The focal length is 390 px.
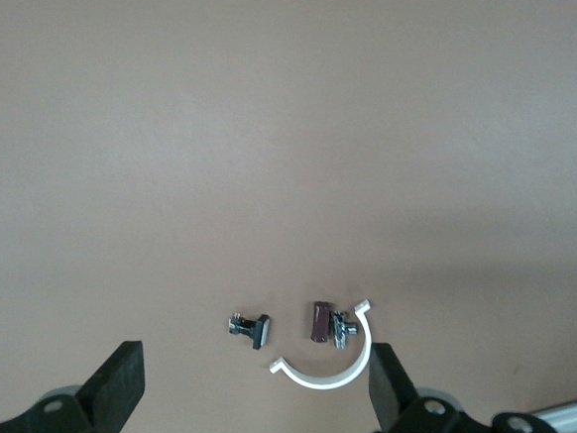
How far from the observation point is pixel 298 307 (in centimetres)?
64.3

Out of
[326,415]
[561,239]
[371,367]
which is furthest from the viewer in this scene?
[326,415]

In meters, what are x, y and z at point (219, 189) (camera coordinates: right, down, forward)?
(-0.114, -0.044, 0.631)

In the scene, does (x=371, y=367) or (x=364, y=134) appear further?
(x=364, y=134)

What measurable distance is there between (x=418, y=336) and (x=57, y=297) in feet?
2.06

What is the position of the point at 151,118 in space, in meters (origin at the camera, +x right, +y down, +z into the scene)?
(-0.226, -0.161, 0.625)

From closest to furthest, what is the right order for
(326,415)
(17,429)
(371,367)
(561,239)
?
(17,429), (371,367), (561,239), (326,415)

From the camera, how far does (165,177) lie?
0.63m

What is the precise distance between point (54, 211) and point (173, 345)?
311mm

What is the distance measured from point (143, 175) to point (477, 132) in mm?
540

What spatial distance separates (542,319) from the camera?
62.2 cm

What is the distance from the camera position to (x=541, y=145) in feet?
1.96

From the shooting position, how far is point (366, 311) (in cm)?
63.7

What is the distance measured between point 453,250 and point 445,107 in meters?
0.23

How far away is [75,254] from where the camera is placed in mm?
656

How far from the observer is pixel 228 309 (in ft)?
2.13

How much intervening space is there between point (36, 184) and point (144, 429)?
18.69 inches

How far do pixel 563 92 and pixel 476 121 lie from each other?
0.436 feet

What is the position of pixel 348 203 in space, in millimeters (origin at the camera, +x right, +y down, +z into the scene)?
(96, -21, 622)

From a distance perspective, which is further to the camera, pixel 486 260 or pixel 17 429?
pixel 486 260

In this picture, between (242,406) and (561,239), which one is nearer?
(561,239)

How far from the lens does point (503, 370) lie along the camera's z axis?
0.63 metres

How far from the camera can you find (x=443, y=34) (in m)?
0.59
